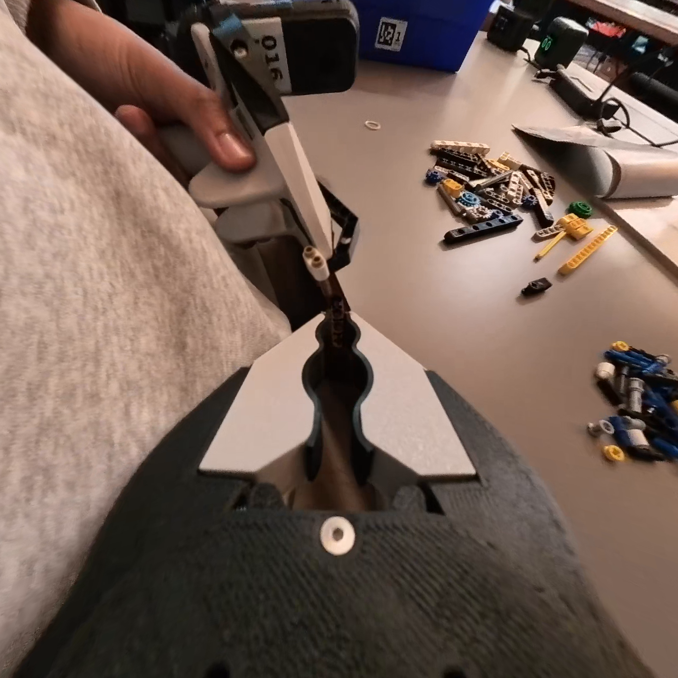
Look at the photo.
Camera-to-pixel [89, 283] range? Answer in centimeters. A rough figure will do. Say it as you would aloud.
Seven centimetres
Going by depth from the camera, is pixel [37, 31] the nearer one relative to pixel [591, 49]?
Yes
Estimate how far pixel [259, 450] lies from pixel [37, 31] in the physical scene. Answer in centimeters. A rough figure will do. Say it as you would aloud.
Twenty-two centimetres
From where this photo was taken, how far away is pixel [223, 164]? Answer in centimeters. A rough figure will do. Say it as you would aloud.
Fourteen centimetres
